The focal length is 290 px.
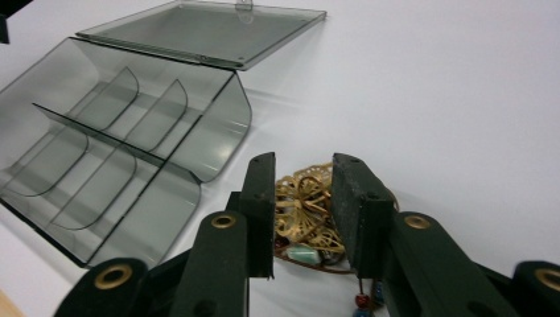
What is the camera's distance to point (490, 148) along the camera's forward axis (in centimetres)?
15.5

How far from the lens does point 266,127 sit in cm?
19.9

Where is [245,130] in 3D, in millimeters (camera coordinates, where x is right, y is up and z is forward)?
(-23, 19, 192)

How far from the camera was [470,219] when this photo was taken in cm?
13.8

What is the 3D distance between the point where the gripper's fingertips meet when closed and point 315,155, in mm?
67

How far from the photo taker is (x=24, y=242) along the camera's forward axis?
191mm

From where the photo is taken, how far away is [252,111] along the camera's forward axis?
21.0 cm

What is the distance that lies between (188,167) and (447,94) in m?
0.16

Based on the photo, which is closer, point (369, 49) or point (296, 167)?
point (296, 167)

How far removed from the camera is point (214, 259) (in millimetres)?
52

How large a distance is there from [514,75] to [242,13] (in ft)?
0.77

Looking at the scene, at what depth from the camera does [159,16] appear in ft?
1.02

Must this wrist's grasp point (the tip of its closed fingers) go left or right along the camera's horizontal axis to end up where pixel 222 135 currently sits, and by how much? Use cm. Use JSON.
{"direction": "left", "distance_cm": 4.3}

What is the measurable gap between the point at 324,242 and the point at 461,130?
10.6 cm

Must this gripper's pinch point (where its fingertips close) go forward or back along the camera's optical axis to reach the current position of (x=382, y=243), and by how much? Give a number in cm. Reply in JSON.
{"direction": "back", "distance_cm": 4.3}

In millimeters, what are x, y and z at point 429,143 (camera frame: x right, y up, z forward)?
(87, 9, 165)

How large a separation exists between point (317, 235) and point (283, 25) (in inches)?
7.68

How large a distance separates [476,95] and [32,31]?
0.52 m

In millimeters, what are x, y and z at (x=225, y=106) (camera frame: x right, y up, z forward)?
(-31, 30, 166)

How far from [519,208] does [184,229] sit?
175 millimetres

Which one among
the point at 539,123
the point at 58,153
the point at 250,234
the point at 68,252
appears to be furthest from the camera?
the point at 58,153

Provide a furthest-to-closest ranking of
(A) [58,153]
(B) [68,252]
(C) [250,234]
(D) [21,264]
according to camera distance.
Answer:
(A) [58,153], (D) [21,264], (B) [68,252], (C) [250,234]

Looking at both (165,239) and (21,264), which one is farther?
(21,264)

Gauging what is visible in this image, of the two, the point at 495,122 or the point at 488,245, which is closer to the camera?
the point at 488,245

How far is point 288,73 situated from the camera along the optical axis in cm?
22.4

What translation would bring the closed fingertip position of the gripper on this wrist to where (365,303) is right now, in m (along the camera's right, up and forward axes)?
(0.029, -0.057, 0.013)

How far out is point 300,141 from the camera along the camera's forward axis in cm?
18.6
